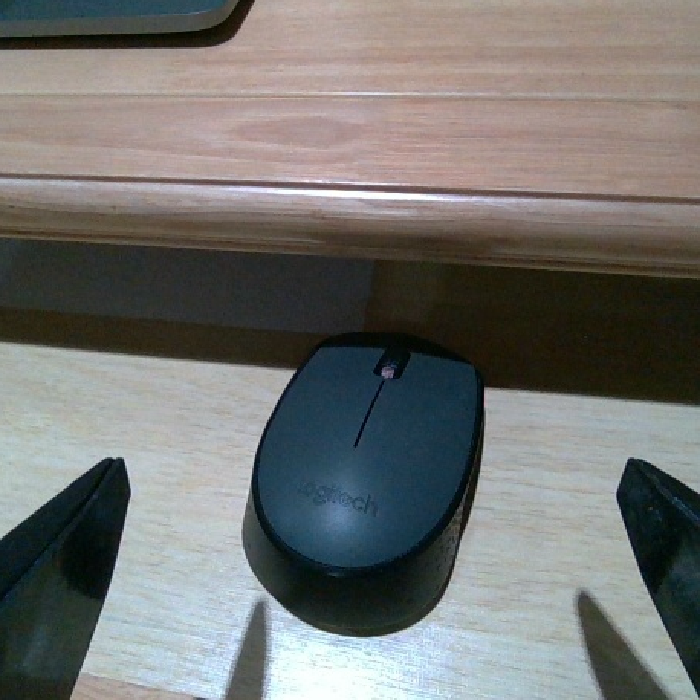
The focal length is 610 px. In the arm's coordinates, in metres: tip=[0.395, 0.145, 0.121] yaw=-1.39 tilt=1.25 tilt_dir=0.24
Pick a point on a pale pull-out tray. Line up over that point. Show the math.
Pale pull-out tray: pixel (3, 456)
Spot straight below the gripper: (383, 601)
Offset right in the image ≈ -0.129 m
Offset up in the image ≈ 0.058 m
Image right, in the arm's axes = (cos(yaw), sin(yaw)) = (cos(-1.39), sin(-1.39)) = (0.180, -0.984)
Image up, in the arm's axes = (-sin(yaw), cos(yaw)) = (0.984, 0.180)
Move = offset right × image right + offset up × image up = -0.129 × (0.180, -0.984) + 0.058 × (0.984, 0.180) = (0.034, 0.137) m
Goal = tip + move = (0.395, 0.145) + (0.034, 0.137) = (0.429, 0.282) m
Distance to move = √(0.034² + 0.137²) = 0.141 m
Lined up to begin with (within 0.02 m)? 0.141 ≥ 0.02, so no
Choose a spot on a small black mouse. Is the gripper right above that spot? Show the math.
Small black mouse: pixel (370, 480)
Spot straight below the gripper: (383, 601)
Offset right in the image ≈ -0.001 m
Offset up in the image ≈ 0.028 m
Image right, in the arm's axes = (cos(yaw), sin(yaw)) = (cos(-1.39), sin(-1.39)) = (0.180, -0.984)
Image up, in the arm's axes = (-sin(yaw), cos(yaw)) = (0.984, 0.180)
Move = offset right × image right + offset up × image up = -0.001 × (0.180, -0.984) + 0.028 × (0.984, 0.180) = (0.027, 0.006) m
Goal = tip + move = (0.395, 0.145) + (0.027, 0.006) = (0.422, 0.151) m
Distance to move = √(0.027² + 0.006²) = 0.028 m
Lined up (within 0.02 m)? 0.028 ≥ 0.02, so no
